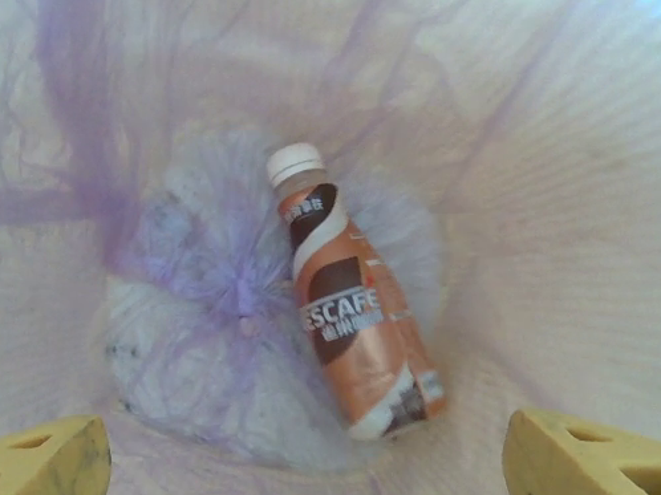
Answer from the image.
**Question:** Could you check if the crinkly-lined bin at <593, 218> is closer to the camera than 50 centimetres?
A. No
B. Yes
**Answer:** B

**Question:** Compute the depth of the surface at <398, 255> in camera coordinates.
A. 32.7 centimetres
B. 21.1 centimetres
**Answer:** A

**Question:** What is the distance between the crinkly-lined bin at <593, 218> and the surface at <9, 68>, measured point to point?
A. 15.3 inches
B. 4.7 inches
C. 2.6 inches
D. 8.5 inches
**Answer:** D

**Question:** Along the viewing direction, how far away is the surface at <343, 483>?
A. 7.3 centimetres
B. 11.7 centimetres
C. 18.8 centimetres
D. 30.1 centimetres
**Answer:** D

